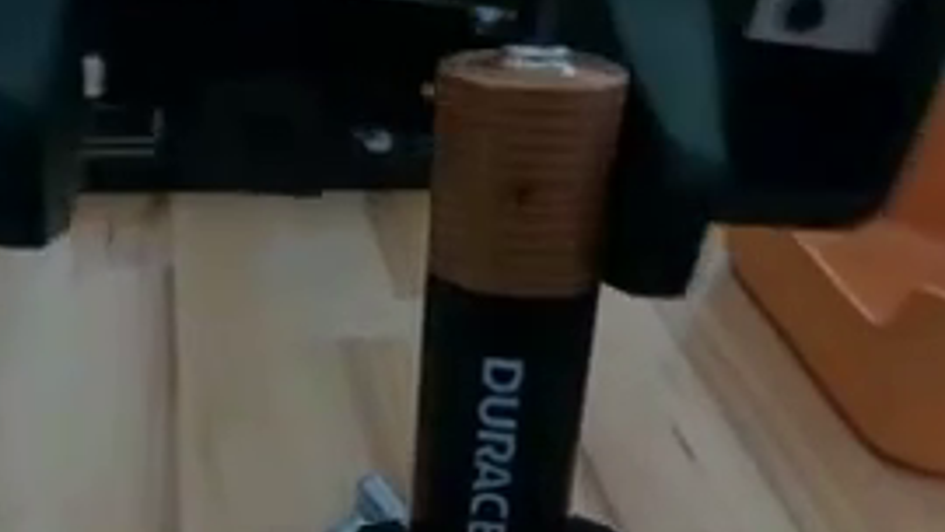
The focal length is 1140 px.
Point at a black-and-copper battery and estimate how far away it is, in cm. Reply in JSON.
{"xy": [526, 96], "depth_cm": 8.6}
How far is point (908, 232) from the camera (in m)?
0.544
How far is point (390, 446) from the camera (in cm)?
40.9
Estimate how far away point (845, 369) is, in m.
0.424
